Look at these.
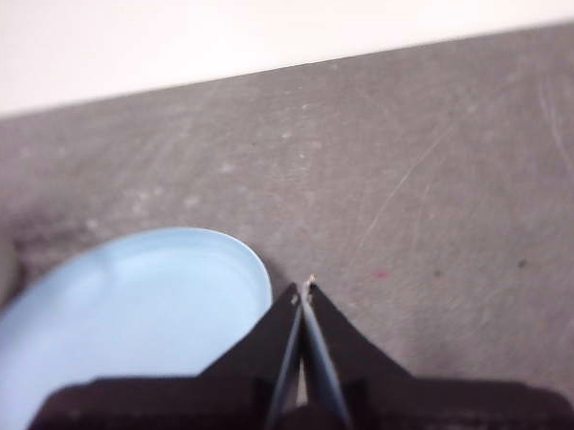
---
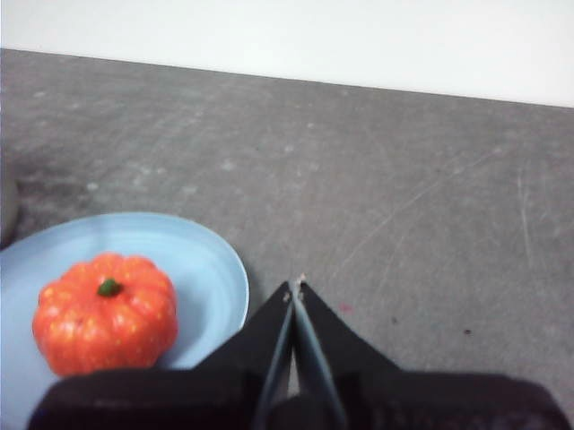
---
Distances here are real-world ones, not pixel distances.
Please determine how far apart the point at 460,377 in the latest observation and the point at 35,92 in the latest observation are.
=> Close to 28.9 inches.
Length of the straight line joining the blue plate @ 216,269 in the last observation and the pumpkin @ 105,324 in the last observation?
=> Around 4.4 inches.
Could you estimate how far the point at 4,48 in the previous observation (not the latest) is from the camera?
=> About 30.1 inches from the camera.
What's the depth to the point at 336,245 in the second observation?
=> The depth is 14.5 inches.
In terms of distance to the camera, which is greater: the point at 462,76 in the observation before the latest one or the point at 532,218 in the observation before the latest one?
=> That's the point at 462,76 in the observation before the latest one.
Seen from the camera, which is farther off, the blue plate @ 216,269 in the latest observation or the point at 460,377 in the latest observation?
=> The blue plate @ 216,269 in the latest observation, I'd say.
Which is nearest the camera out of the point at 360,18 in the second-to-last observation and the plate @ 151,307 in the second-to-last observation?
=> Should be the plate @ 151,307 in the second-to-last observation.
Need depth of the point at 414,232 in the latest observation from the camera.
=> Somewhere near 15.2 inches.
